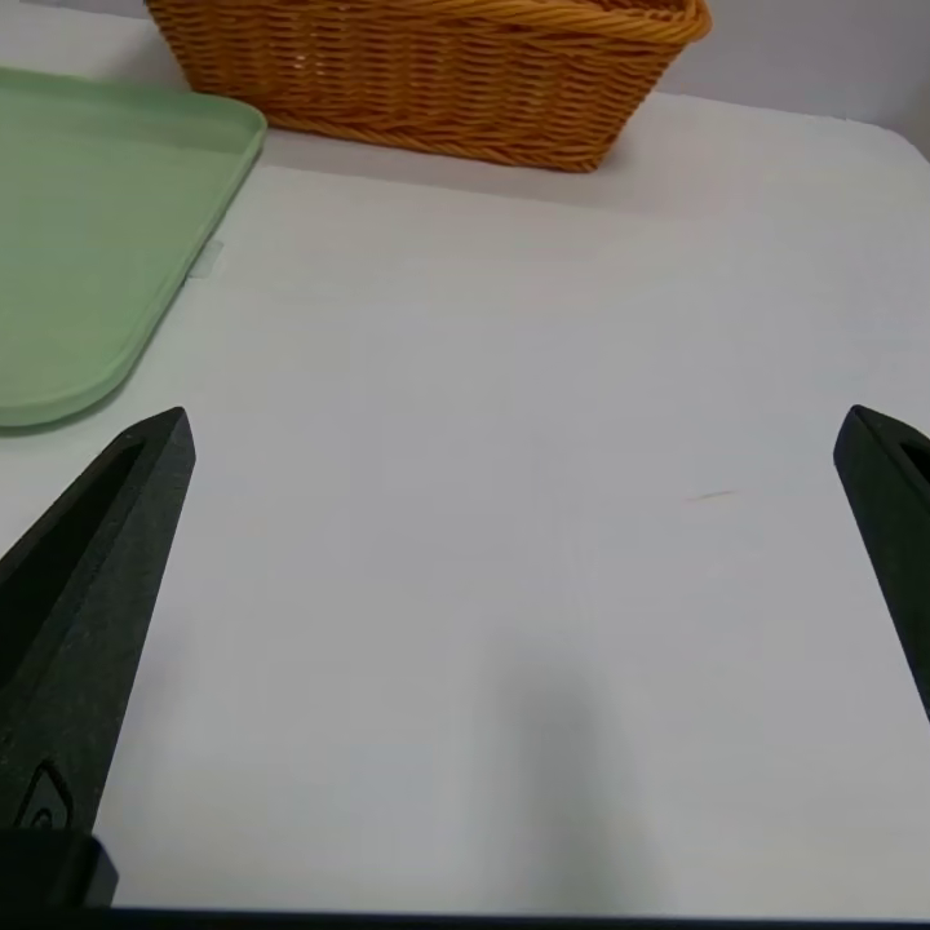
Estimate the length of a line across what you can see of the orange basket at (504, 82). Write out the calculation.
Actual span ~ 23.7 cm
Opposite edges: (191, 85), (652, 85)
Apparent span = 652 - 191 = 461 px
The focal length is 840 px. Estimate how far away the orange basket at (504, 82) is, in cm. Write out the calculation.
Distance from the camera = focal length * actual span / apparent span = 840 * 23.7 / 461 = 43.2 cm
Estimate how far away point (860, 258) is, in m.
0.407
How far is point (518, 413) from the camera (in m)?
0.290
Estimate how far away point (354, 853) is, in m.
0.178
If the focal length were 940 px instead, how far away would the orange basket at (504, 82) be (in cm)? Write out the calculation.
Distance from the camera = focal length * actual span / apparent span = 940 * 23.7 / 461 = 48.3 cm
